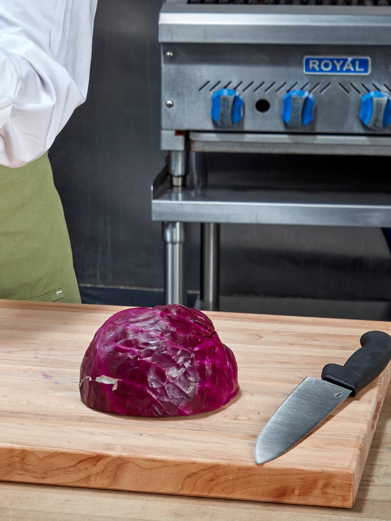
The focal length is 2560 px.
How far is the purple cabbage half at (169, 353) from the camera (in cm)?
241.0
